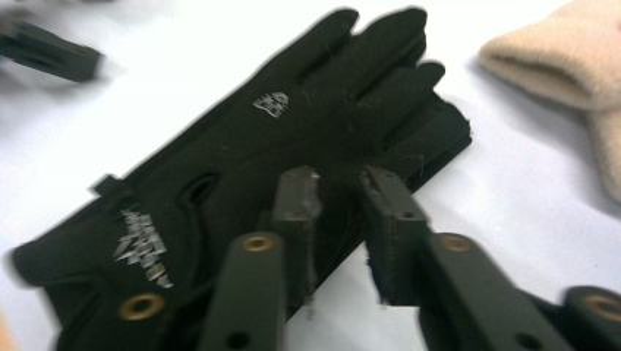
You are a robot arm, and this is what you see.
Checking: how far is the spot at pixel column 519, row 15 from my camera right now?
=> 21.5 cm
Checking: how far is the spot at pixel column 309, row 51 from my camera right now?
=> 15.4 cm
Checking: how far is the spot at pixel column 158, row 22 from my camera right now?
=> 23.1 cm
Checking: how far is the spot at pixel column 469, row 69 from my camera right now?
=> 19.2 cm
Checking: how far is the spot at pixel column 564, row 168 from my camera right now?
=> 15.4 cm
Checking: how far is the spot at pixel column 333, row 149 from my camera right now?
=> 12.8 cm
